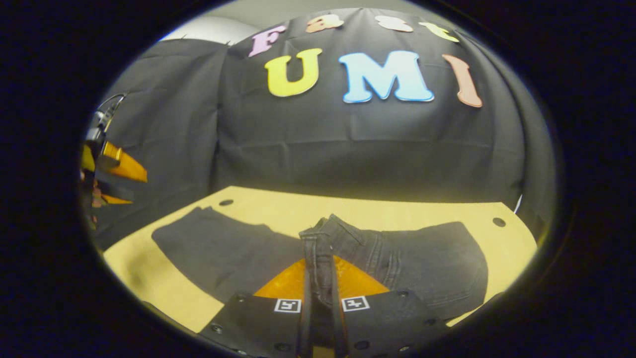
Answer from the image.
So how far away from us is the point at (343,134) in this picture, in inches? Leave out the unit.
24.7
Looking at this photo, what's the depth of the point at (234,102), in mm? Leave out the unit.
784
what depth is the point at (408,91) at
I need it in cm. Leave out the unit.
45.9
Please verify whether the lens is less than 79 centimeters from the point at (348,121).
yes
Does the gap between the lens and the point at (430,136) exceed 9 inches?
yes
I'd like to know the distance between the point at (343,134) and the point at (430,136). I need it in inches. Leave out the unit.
14.4
